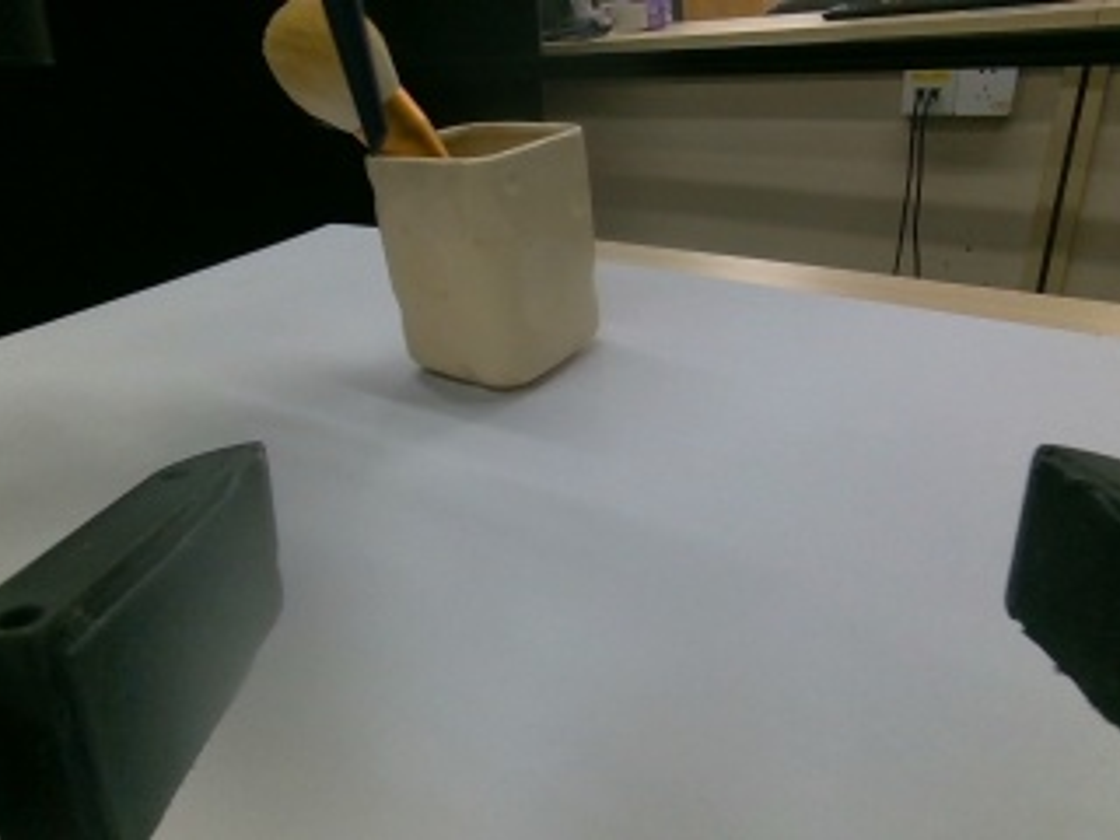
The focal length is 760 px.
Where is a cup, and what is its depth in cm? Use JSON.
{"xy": [484, 208], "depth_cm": 31.2}
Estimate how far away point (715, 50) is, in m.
1.14
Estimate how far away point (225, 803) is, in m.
0.18
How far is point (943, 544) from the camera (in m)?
0.24
